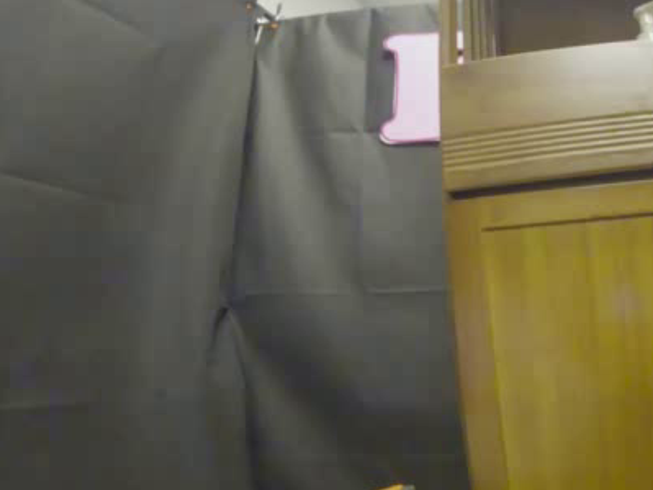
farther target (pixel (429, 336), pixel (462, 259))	Pixel (429, 336).
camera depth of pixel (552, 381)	40 centimetres.
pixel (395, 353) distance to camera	103 centimetres.
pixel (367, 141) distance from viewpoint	108 centimetres.
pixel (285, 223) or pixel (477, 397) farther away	Pixel (285, 223).
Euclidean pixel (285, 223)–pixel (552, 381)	81 centimetres.
